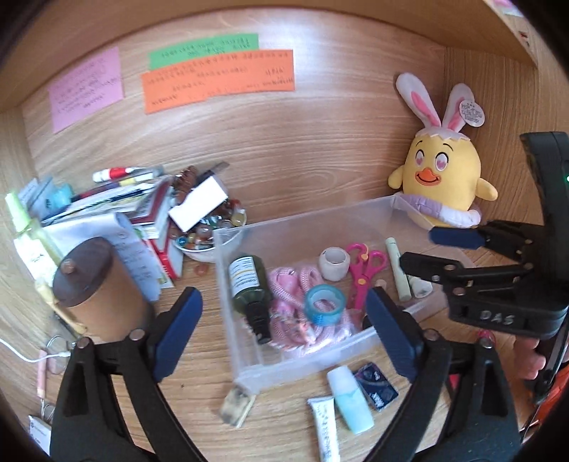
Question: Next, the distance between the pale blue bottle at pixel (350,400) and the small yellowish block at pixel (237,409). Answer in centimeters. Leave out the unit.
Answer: 10.1

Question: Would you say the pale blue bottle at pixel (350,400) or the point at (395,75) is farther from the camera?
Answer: point at (395,75)

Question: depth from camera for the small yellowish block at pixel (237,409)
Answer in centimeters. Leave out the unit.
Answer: 14.2

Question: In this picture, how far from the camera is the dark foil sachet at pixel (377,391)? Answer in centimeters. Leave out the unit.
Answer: 14.9

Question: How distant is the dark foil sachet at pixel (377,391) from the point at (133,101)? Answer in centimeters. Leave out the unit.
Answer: 43.8

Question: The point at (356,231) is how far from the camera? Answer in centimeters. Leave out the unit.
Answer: 29.8

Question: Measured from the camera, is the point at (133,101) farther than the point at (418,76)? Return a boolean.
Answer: False

